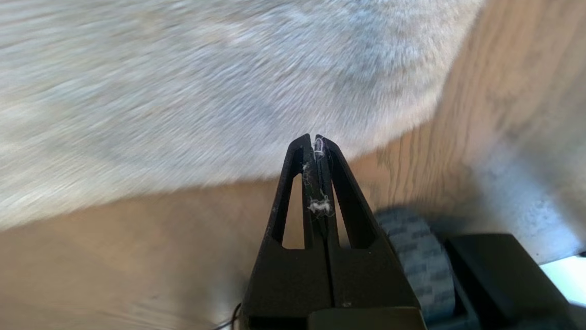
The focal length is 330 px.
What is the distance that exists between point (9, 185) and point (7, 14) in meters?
0.15

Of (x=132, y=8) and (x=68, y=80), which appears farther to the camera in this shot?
(x=68, y=80)

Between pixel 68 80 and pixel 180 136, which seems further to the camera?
pixel 180 136

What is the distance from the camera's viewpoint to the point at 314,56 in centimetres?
22.7

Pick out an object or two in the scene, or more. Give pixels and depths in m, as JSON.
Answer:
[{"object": "rug", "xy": [212, 77], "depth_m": 0.217}]

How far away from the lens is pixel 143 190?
294 mm

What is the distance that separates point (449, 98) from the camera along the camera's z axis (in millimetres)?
319

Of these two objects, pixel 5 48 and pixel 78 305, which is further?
pixel 78 305

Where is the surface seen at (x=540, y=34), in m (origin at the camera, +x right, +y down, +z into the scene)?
(0.212, -0.112, 0.288)

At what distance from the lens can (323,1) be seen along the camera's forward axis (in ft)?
0.64

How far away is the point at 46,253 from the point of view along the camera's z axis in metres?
0.35

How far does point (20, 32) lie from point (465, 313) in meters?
0.47

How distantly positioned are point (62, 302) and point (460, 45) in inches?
23.03

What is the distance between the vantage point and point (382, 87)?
10.82 inches

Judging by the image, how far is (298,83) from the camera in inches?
9.38

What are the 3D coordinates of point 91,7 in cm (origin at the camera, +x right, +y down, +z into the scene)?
(-10.1, -7.9, 16.2)

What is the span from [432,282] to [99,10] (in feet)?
1.27

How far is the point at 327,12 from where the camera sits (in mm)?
203
